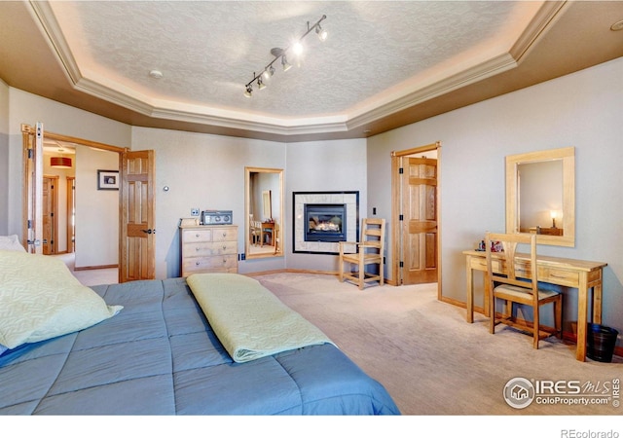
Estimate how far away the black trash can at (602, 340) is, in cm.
240.6
